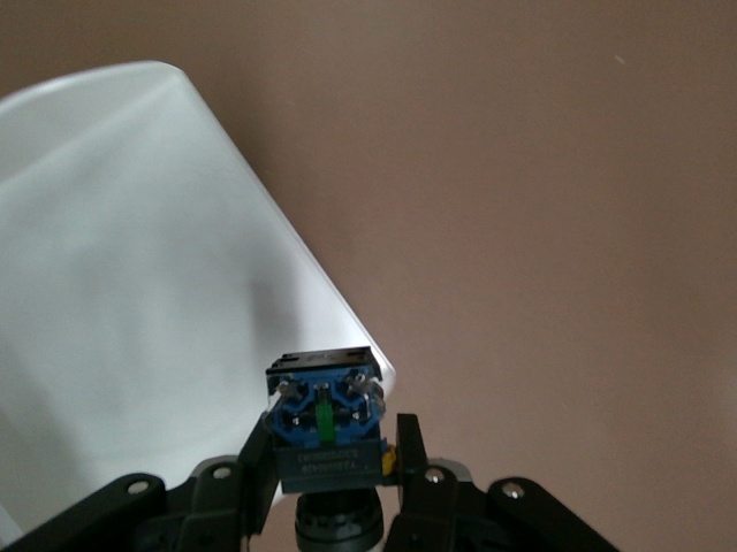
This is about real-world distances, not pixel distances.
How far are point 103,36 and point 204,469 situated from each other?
1.286 ft

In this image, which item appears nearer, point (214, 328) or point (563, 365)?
point (214, 328)

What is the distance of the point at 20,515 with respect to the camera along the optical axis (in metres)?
0.285

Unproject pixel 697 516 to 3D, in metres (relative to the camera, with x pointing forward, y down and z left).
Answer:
(0.408, 0.221, -0.301)

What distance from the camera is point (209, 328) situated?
30.2cm

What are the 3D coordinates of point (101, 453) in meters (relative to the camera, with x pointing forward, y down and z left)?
(0.296, 0.118, 0.181)

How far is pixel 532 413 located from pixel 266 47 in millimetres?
394

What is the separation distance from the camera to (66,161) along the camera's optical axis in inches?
11.66

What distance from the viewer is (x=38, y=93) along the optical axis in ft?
0.826

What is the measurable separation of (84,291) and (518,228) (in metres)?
0.343

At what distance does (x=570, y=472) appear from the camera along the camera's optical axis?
39.9 centimetres

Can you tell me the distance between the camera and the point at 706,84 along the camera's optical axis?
16.36 inches

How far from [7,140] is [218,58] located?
6.78 inches

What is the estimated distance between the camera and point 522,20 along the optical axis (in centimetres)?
39.8

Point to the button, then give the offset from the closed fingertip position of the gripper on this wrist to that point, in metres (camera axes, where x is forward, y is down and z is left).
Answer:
[324,416], offset (-0.027, -0.017, 0.004)

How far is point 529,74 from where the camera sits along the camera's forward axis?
39.9 cm

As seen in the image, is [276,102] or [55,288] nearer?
[55,288]

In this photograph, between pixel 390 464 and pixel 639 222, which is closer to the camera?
pixel 390 464
